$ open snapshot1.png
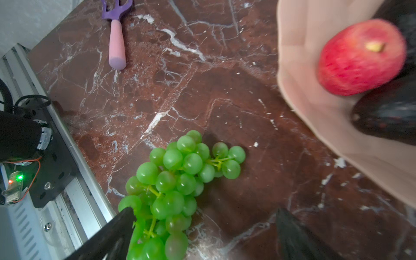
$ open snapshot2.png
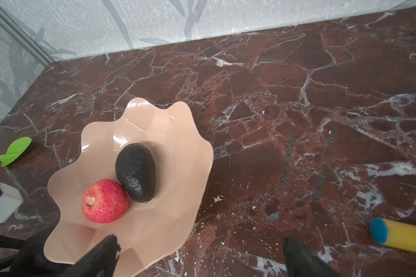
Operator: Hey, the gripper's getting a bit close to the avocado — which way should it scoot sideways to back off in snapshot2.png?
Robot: Right
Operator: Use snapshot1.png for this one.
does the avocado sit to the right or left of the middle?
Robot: Right
